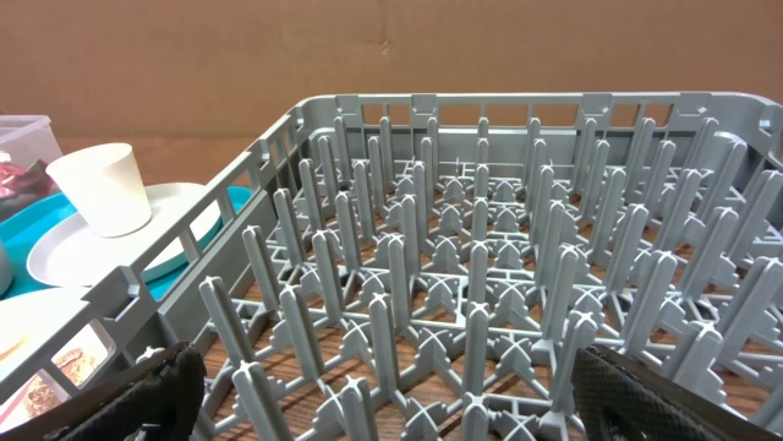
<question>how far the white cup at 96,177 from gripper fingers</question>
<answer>42.0 centimeters.</answer>
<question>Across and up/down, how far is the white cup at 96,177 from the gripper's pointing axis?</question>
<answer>Left by 29.2 centimeters, down by 5.3 centimeters.</answer>
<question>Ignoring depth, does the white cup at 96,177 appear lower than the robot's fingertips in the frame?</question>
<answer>No.</answer>
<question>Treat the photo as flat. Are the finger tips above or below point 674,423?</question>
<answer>Above.</answer>
